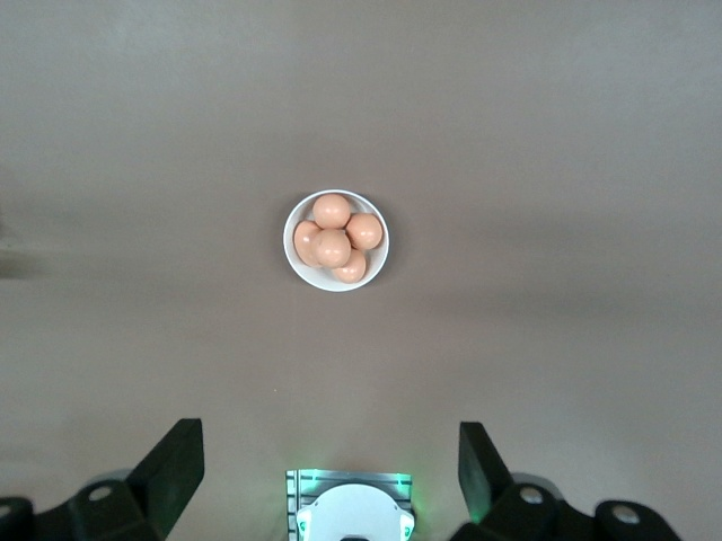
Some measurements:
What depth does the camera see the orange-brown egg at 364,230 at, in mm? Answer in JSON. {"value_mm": 484}
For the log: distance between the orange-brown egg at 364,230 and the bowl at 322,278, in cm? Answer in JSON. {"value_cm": 8}
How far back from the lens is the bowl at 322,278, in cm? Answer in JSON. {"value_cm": 52}
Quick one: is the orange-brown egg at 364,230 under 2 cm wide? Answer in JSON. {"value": false}
